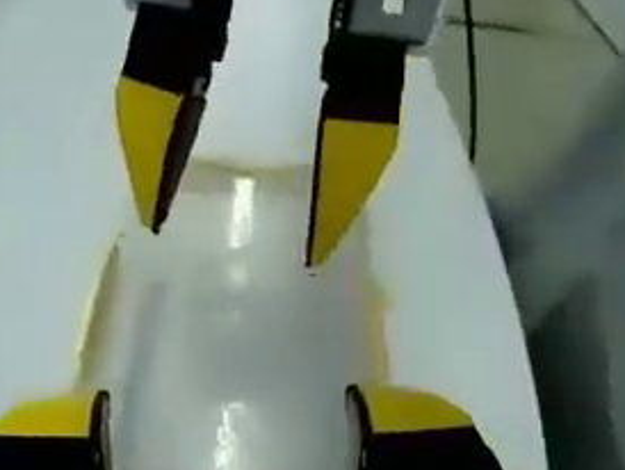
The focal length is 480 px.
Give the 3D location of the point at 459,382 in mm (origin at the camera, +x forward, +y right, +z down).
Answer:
(248, 81, 81)

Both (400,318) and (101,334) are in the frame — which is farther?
(400,318)

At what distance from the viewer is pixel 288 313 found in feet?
0.857

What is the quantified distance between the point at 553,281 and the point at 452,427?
243 millimetres

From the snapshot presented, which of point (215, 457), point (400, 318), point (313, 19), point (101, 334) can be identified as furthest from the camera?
point (313, 19)

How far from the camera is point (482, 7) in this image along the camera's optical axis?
212.7 centimetres

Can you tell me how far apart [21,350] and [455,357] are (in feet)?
0.772

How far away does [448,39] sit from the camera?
1.901m

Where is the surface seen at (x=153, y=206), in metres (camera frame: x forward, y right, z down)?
(0.145, -0.049, -0.008)

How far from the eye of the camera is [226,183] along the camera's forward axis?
30.8cm

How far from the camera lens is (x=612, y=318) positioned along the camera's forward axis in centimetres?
25.4

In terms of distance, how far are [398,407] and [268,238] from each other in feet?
0.640

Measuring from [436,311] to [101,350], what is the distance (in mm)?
185

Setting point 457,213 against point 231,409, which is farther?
point 457,213

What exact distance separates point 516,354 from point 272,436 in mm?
144

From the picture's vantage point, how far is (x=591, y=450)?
237 mm

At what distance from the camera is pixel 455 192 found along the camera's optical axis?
0.326 m

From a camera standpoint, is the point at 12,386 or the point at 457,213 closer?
the point at 12,386

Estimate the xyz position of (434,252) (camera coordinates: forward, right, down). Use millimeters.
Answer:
(295, 76, 12)

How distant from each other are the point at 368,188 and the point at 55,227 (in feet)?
0.727

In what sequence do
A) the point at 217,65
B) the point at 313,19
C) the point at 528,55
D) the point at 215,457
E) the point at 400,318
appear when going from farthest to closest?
the point at 528,55, the point at 313,19, the point at 217,65, the point at 400,318, the point at 215,457

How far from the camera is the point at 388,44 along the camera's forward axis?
12.0 cm

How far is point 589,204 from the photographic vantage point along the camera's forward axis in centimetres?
27.1
